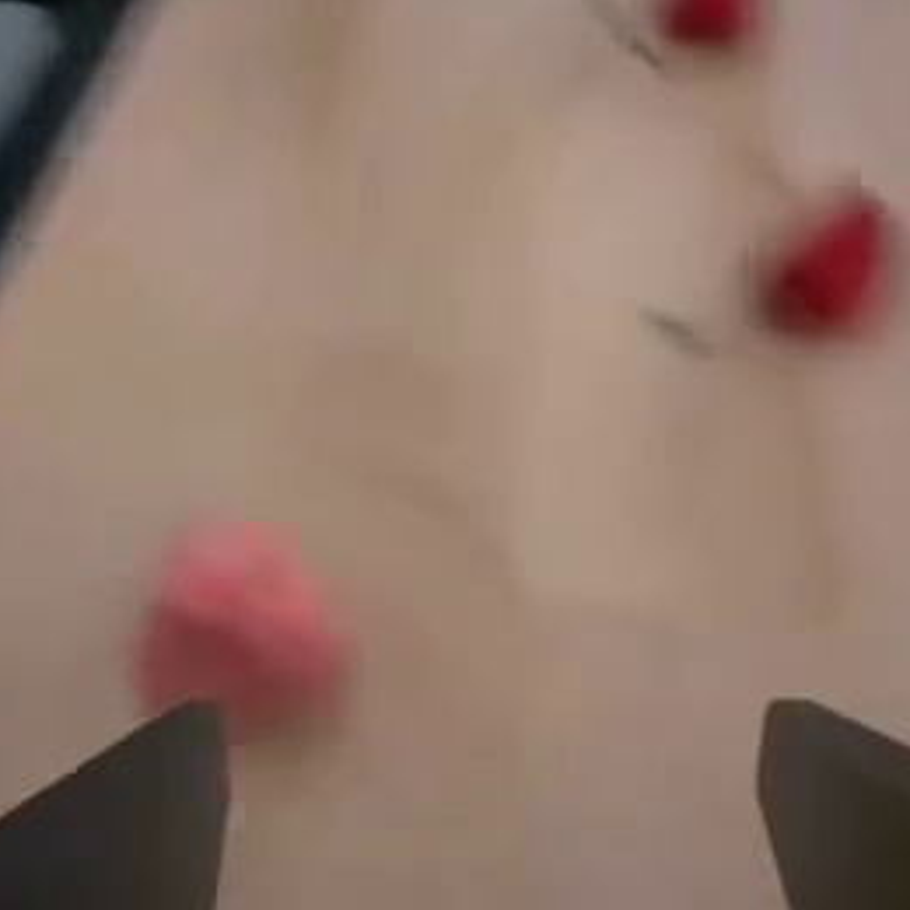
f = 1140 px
max dimension of the red fruit at 827,271 ... 2.7 centimetres
the red fruit at 827,271 width estimate ... 1.7 centimetres
viewer distance to the red fruit at 827,271 ... 19.3 centimetres
